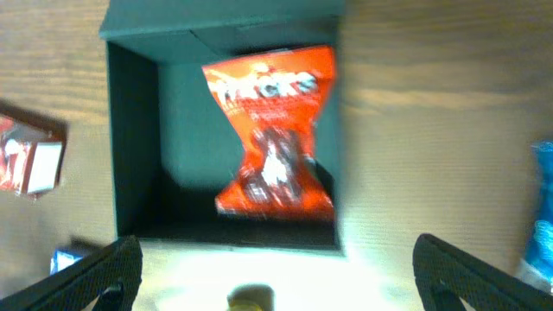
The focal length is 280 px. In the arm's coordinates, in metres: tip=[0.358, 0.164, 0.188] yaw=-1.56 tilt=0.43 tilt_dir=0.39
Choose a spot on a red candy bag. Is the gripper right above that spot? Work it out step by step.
Red candy bag: at (270, 87)
Where the gripper would land: (305, 188)
Gap right in the image ≈ -0.031 m
Gap up in the image ≈ 0.090 m
Image right, in the arm's axes = (cos(yaw), sin(yaw)) = (cos(-1.56), sin(-1.56)) = (0.011, -1.000)
Image up, in the arm's axes = (-sin(yaw), cos(yaw)) = (1.000, 0.011)
Move = gap right × image right + gap up × image up = -0.031 × (0.011, -1.000) + 0.090 × (1.000, 0.011) = (0.090, 0.032) m
Goal = tip + move = (0.358, 0.164) + (0.090, 0.032) = (0.448, 0.196) m
Distance to move = √(0.090² + 0.032²) = 0.096 m
Lined up (within 0.02 m)? 0.096 ≥ 0.02, so no
